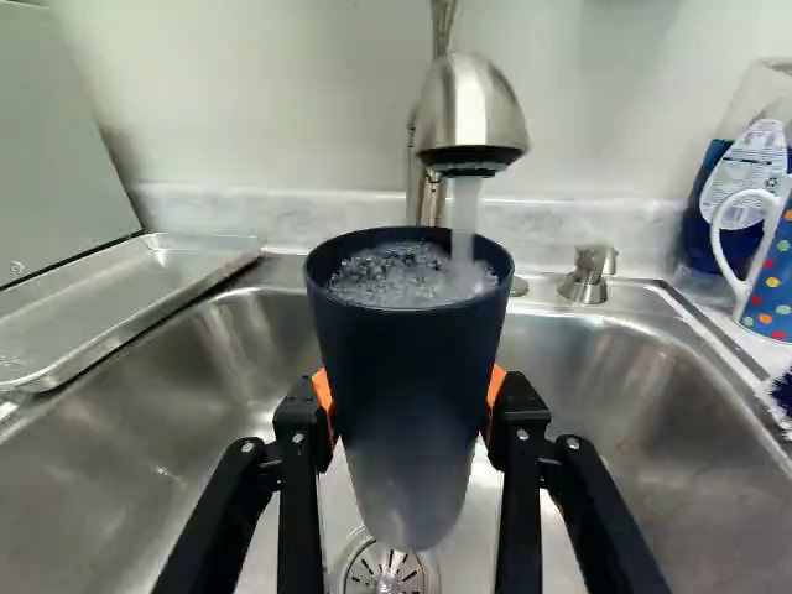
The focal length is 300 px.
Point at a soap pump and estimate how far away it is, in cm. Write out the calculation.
Position in the image: (587, 275)
Endpoints: (580, 302), (593, 245)
Size in the image = sqrt((593 - 580)^2 + (302 - 245)^2) = 58 px
Physical size: about 6.6 cm
Depth = focal length * physical size / size in the image = 300 * 6.6 / 58 = 34.1 cm
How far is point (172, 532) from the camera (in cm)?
32.1
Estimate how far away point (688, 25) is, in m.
0.30
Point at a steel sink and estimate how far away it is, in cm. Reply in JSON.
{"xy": [619, 384], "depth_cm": 33.1}
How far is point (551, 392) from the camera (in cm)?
36.9
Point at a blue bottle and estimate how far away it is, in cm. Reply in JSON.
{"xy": [743, 186], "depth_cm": 30.5}
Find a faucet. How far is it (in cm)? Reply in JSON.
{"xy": [470, 114], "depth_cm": 12.1}
